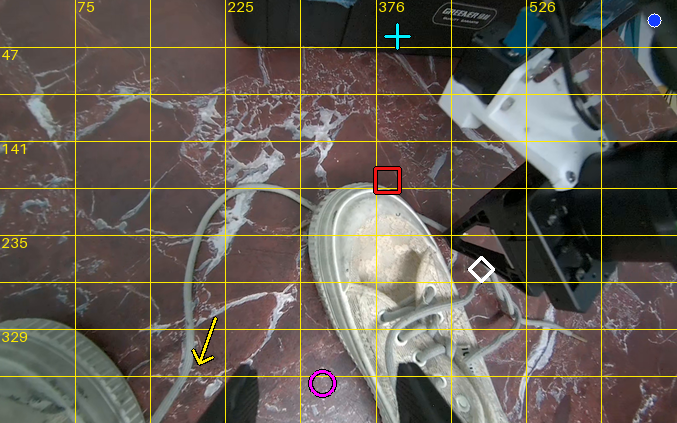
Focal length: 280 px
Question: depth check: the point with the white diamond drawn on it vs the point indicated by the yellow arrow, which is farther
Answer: the point with the white diamond drawn on it

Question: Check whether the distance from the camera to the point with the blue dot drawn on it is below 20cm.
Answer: yes

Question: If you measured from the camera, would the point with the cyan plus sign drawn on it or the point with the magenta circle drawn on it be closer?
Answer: the point with the magenta circle drawn on it

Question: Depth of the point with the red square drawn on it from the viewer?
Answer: approx. 26.9cm

